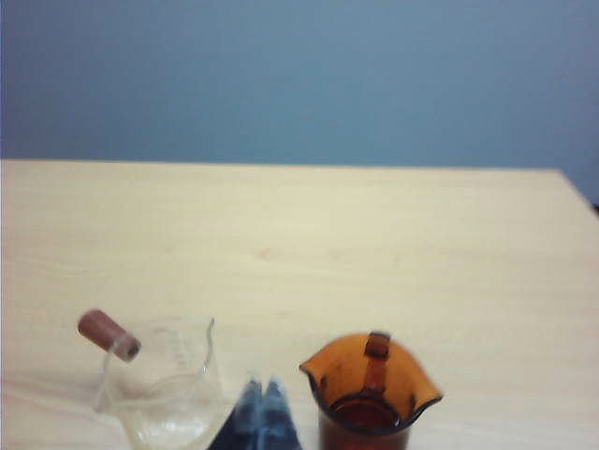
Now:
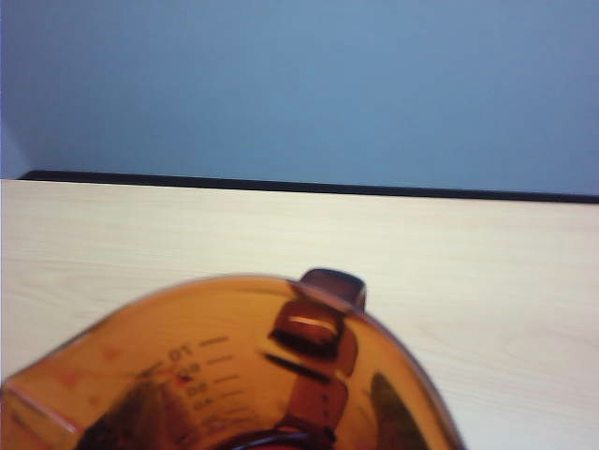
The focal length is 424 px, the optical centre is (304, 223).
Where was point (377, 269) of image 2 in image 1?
[293, 218]
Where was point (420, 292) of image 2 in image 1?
[331, 231]
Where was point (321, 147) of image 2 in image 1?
[236, 118]
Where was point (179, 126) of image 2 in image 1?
[91, 94]
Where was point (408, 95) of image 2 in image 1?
[314, 71]
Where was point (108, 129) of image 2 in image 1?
[9, 98]
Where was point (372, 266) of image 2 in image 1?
[288, 216]
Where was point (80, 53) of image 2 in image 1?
out of view
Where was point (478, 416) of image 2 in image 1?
[383, 310]
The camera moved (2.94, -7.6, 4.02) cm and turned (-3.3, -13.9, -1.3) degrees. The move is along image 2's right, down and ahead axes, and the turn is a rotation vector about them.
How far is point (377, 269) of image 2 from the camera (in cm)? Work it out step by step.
Match in image 1: (293, 218)
Lens distortion: small
Without the rotation = (293, 218) rotated by (3.3, 13.9, 1.3) degrees = (398, 194)
Parallax in y = 194 - 269 = -75 px
Pixels from centre = 194 - 223 = -29 px
Depth = (focal length * move down - pixels from centre * move ahead) / parallax = (424 * (-7.6) - (-29) * 4.02) / (-75) = (-3222.4 - (-116.58)) / (-75) = -3105.82 / (-75) = 41.4 cm
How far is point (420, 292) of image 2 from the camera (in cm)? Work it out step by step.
Match in image 1: (331, 231)
Lens distortion: small
Without the rotation = (331, 231) rotated by (3.3, 13.9, 1.3) degrees = (438, 208)
Parallax in y = 208 - 292 = -84 px
Pixels from centre = 208 - 223 = -15 px
Depth = (focal length * move down - pixels from centre * move ahead) / parallax = (424 * (-7.6) - (-15) * 4.02) / (-84) = (-3222.4 - (-60.3)) / (-84) = -3162.1 / (-84) = 37.6 cm
